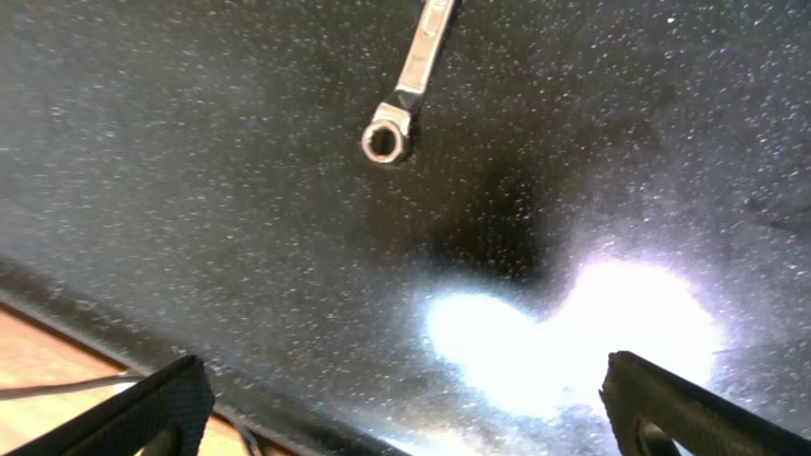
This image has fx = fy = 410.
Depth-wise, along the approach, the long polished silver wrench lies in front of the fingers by 4.2 in.
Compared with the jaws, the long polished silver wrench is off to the left.
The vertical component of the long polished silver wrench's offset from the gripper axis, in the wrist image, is 1.1 in up.
